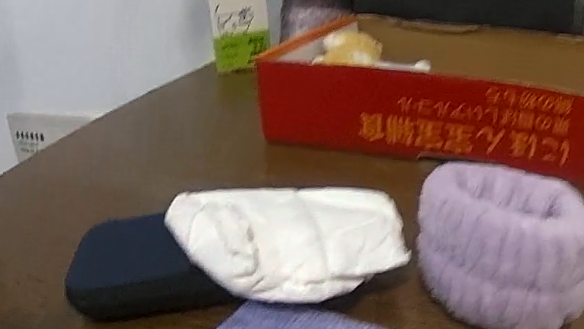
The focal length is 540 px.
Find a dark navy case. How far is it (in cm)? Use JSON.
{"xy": [135, 263], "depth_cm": 24.6}
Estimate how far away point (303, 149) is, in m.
0.421
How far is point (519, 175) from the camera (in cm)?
25.2
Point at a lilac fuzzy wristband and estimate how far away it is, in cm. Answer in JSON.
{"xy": [508, 245], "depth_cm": 20.9}
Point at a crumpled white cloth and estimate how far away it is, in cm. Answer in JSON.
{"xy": [292, 241], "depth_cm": 23.7}
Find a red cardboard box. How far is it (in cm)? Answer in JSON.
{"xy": [465, 131], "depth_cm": 36.8}
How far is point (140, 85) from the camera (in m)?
0.906
